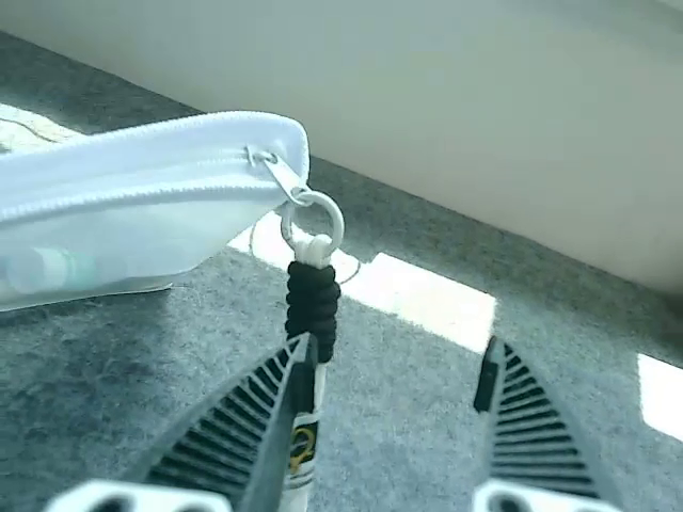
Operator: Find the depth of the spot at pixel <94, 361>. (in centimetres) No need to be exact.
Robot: 28 cm.
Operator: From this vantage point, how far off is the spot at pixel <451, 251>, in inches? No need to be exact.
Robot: Around 18 in.
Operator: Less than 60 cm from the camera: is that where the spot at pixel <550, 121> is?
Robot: yes
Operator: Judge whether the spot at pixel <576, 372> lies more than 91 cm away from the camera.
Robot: no
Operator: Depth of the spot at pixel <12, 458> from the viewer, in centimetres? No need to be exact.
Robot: Estimated at 23 cm.
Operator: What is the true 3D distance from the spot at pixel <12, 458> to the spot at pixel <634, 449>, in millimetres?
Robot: Around 398 mm, point to point.
